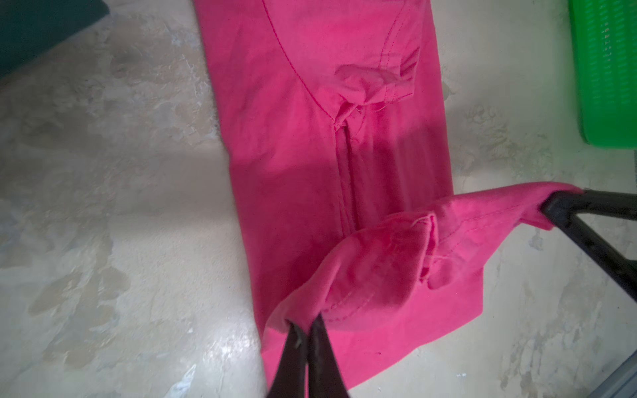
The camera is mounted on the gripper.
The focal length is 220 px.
From where this photo was taken, how far away is point column 100, row 343? Report lengths in cm.
Answer:
about 14.2 cm
camera to point column 302, row 113 distance pls
Report lengths in cm.
Answer:
about 17.4 cm
What distance separates point column 161, row 248 from the camera? Report lengths in cm.
Answer:
about 15.3 cm
Length of the straight line joining point column 99, row 317 and point column 204, row 41? Report lengths in cm.
Answer:
about 18.6 cm
what depth is point column 98, row 298 at
Report lengths in cm.
Answer:
about 14.1 cm
i need the depth for point column 99, row 317
Report lengths in cm.
Answer:
about 14.1 cm
